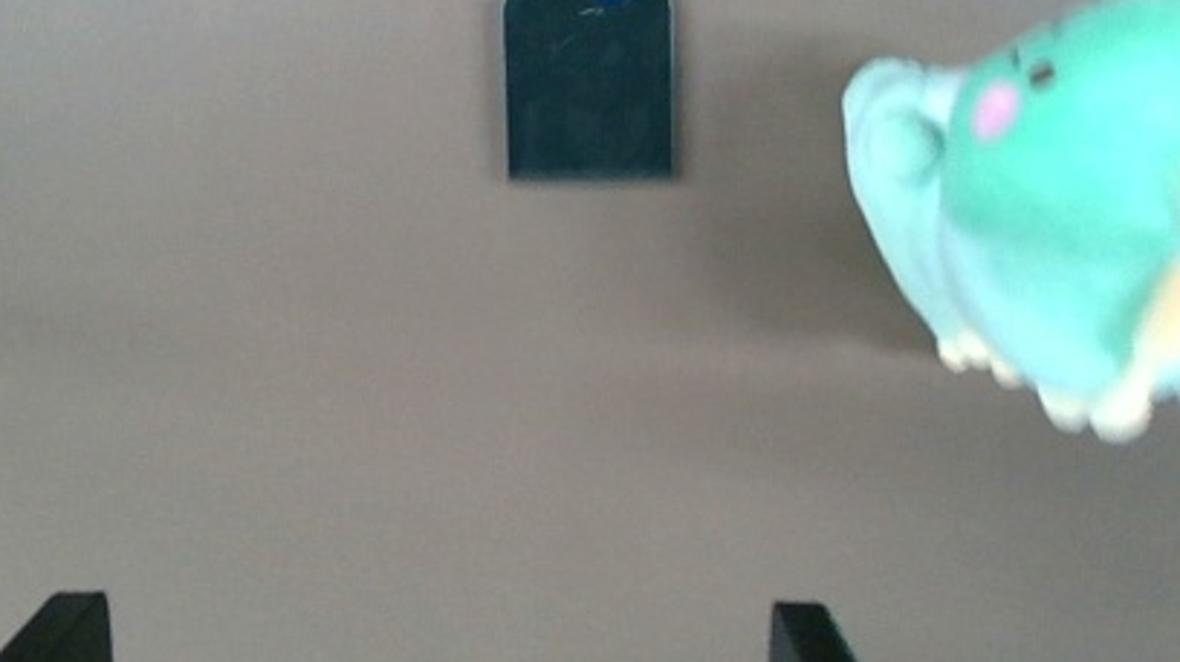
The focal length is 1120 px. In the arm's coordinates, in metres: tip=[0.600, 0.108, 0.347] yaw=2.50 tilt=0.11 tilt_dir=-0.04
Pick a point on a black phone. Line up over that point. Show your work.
Black phone: at (591, 70)
Spot straight below the gripper: (563, 217)
Offset right in the image ≈ 0.013 m
Offset up in the image ≈ 0.065 m
Image right, in the arm's axes = (cos(yaw), sin(yaw)) = (cos(2.50), sin(2.50)) = (-0.801, 0.598)
Image up, in the arm's axes = (-sin(yaw), cos(yaw)) = (-0.598, -0.801)
Move = offset right * image right + offset up * image up = 0.013 * (-0.801, 0.598) + 0.065 * (-0.598, -0.801) = (-0.049, -0.044) m
New position = tip + move = (0.600, 0.108) + (-0.049, -0.044) = (0.551, 0.064) m
Length of the move = sqrt((-0.049)^2 + (-0.044)^2) = 0.066 m
Lined up already (within 0.02 m)? 0.066 >= 0.02, so no
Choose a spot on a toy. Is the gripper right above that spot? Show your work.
Toy: at (1091, 203)
Spot straight below the gripper: (563, 217)
Offset right in the image ≈ 0.158 m
Offset up in the image ≈ 0.034 m
Image right, in the arm's axes = (cos(yaw), sin(yaw)) = (cos(2.50), sin(2.50)) = (-0.801, 0.598)
Image up, in the arm's axes = (-sin(yaw), cos(yaw)) = (-0.598, -0.801)
Move = offset right * image right + offset up * image up = 0.158 * (-0.801, 0.598) + 0.034 * (-0.598, -0.801) = (-0.147, 0.067) m
New position = tip + move = (0.600, 0.108) + (-0.147, 0.067) = (0.453, 0.175) m
Length of the move = sqrt((-0.147)^2 + 0.067^2) = 0.162 m
Lined up (within 0.02 m)? 0.162 >= 0.02, so no
